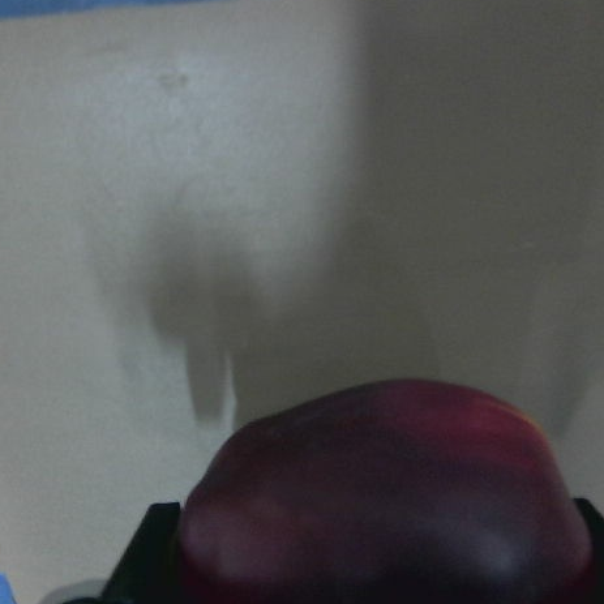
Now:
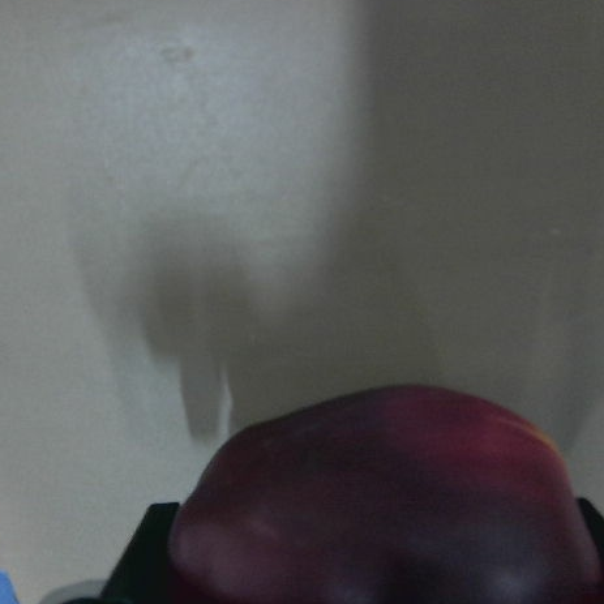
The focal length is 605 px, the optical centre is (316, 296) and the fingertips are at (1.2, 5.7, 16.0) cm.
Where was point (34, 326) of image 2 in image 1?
[37, 334]
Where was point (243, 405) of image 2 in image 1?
[246, 403]
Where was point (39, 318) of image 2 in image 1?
[42, 327]
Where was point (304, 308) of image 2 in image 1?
[295, 314]
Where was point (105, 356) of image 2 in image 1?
[106, 361]
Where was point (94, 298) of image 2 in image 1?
[95, 307]
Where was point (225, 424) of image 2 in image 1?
[229, 422]
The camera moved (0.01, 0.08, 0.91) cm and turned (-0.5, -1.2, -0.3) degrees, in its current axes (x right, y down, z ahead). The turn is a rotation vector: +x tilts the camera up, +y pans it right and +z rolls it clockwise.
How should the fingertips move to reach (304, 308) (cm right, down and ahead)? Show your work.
In image 1: (295, 314)
Lens distortion: small
Without the rotation = (295, 314) rotated by (0.5, 1.2, 0.3) degrees = (308, 309)
Disparity in x = 308 − 304 = 4 px, too small to triangulate
Depth by eye ≈ 14.7 cm
Right of the camera = (x − centre x) × depth / focal length = (304 − 316) × 14.7 / 605 = -0.3 cm
Down from the camera = (y − centre y) × depth / focal length = (308 − 296) × 14.7 / 605 = 0.3 cm
From the fingertips = (right, down, depth) − fingertips = (-0.3, 0.3, 14.7) − (1.2, 5.7, 16.0) = (-1.5, -5.4, -1.3) cm
Between the fingers? no
